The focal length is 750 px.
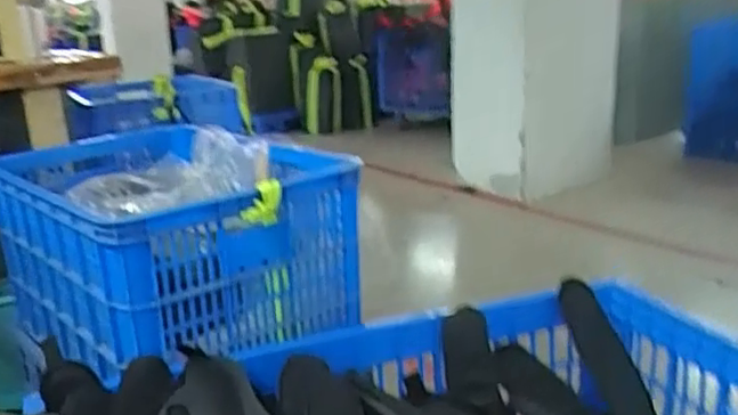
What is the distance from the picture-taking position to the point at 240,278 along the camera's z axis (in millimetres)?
1021

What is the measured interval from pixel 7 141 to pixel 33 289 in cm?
39.8

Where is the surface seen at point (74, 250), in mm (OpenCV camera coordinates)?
(-400, 58, 992)

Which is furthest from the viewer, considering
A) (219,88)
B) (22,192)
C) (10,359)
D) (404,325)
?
(219,88)

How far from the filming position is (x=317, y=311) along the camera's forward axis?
1.10 m

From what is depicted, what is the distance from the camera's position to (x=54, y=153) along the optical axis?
140.0cm

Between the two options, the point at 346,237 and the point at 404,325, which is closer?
the point at 404,325

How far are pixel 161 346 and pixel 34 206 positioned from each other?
30.9 centimetres

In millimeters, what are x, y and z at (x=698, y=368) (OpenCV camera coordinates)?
(422, 208, 995)

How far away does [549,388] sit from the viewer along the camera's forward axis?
3.568 feet

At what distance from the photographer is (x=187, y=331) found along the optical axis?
974mm

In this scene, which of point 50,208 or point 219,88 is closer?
point 50,208

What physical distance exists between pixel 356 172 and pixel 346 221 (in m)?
0.09

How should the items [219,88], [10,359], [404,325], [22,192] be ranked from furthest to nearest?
1. [219,88]
2. [10,359]
3. [22,192]
4. [404,325]

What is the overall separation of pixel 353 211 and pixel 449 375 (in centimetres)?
27.7

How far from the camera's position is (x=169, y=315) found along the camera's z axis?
95.4 cm

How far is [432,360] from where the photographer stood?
1031 millimetres

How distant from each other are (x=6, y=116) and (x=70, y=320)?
1.758 feet

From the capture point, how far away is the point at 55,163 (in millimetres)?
1356

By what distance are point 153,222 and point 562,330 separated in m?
0.59

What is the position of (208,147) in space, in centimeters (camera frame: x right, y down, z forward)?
(-26.8, -10.0, 123.9)

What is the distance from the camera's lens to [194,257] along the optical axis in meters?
1.00
